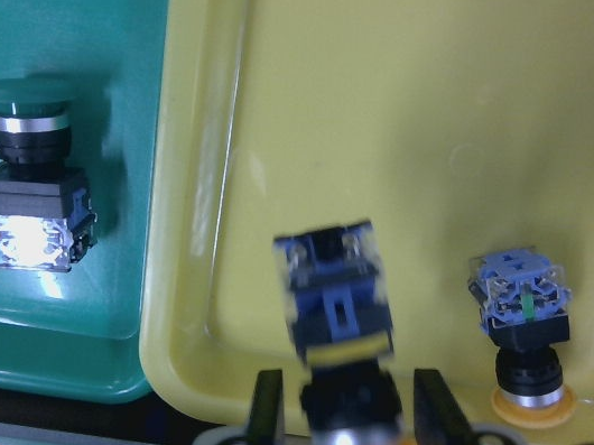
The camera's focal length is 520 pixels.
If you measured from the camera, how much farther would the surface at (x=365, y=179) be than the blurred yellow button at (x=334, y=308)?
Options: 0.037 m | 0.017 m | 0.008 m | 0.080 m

0.080 m

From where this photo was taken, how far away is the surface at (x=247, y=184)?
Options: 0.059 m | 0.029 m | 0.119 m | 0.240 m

0.240 m

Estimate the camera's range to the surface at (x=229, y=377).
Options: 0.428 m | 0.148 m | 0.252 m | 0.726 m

0.252 m

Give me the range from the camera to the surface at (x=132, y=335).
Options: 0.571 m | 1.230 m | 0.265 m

0.265 m

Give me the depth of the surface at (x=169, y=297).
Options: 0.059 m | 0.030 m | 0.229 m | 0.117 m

0.229 m

